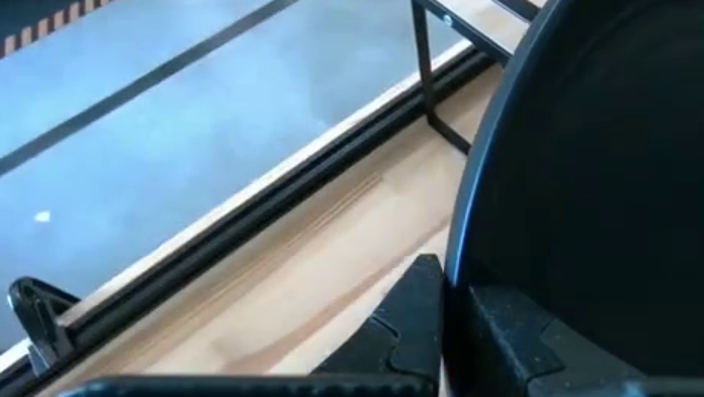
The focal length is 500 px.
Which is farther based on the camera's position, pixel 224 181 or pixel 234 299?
pixel 224 181

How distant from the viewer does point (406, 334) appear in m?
0.069

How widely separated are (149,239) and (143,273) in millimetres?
1174

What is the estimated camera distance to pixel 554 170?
112 mm

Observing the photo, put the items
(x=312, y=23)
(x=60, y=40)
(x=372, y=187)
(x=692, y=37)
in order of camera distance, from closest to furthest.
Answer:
1. (x=692, y=37)
2. (x=372, y=187)
3. (x=312, y=23)
4. (x=60, y=40)

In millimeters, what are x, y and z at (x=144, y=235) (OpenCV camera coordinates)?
(-592, 105, 1501)

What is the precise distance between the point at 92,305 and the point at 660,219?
1.276 feet

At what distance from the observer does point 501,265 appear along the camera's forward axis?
0.355ft

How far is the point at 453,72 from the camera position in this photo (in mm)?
439

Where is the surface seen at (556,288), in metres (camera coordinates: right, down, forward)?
(0.051, 0.022, 0.118)

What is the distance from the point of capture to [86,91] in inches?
73.76

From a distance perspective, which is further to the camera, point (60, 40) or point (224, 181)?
point (60, 40)

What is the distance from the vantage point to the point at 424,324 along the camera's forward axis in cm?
7.2

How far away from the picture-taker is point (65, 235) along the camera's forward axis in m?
1.557

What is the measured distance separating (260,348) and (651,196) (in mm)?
301

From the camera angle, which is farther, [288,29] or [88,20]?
[88,20]

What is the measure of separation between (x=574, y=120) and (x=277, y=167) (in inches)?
13.24

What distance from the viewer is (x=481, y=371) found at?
78mm

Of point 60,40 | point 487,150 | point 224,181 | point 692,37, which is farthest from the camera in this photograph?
point 60,40

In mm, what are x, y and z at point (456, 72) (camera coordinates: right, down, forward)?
(95, -113, 439)

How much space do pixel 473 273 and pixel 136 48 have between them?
2116mm

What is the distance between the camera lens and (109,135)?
1.740m

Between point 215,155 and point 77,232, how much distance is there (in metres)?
0.451
